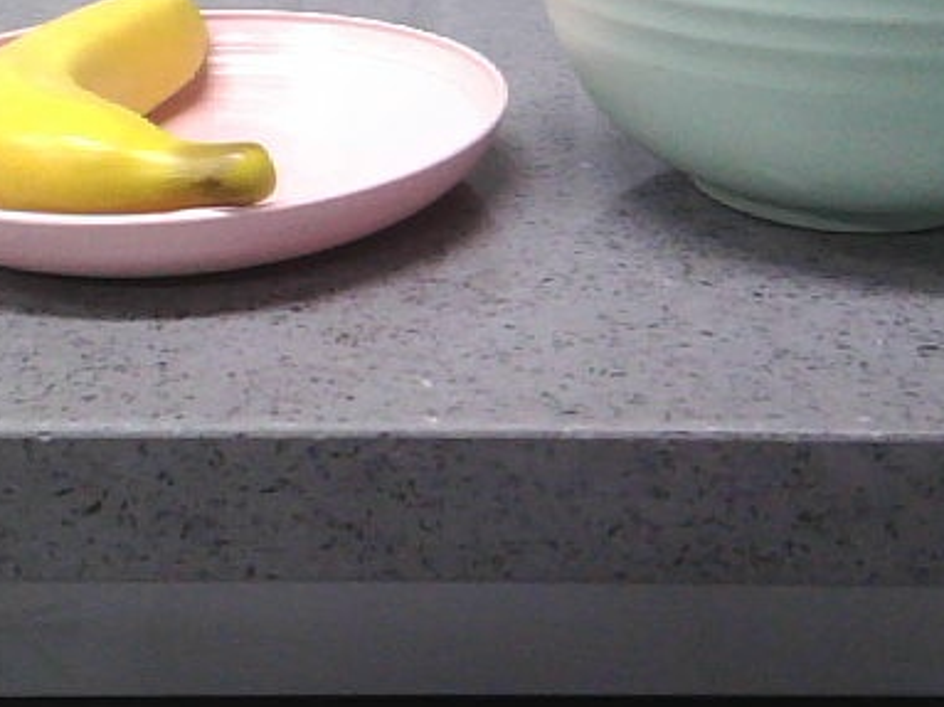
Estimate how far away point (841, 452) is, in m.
0.252
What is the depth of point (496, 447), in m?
0.253
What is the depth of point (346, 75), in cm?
44.7
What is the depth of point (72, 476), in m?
0.255
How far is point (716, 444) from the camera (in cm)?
25.2
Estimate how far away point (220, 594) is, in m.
0.291
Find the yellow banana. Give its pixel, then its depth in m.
(60, 119), 0.285 m
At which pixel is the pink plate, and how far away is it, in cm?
(366, 114), 42.9 cm
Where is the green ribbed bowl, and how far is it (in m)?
(821, 25), 0.270 m
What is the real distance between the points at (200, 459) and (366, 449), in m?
0.035
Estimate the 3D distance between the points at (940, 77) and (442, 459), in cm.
14.0
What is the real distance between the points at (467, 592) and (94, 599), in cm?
9.0
